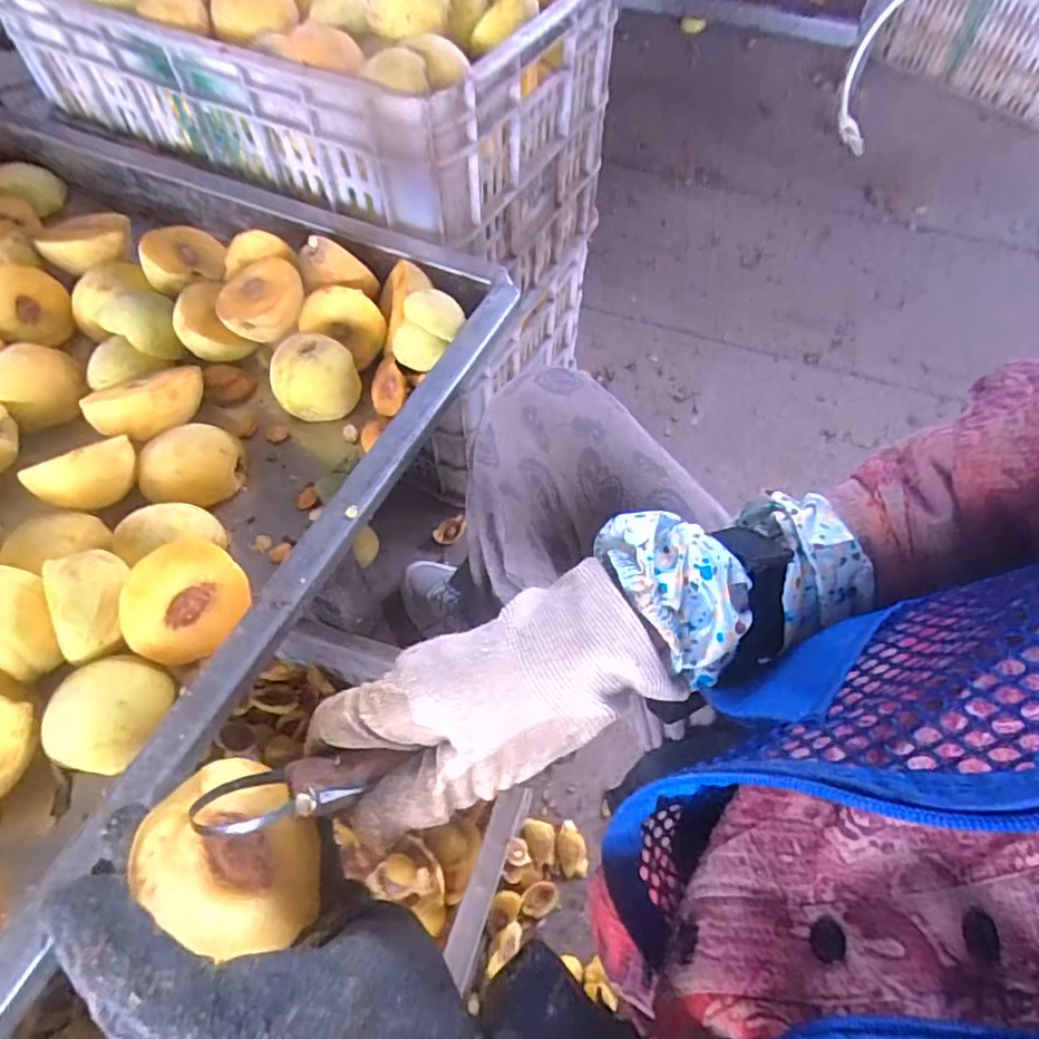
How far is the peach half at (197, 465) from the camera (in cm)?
44.5
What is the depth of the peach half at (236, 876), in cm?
24.8
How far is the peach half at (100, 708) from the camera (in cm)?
36.0
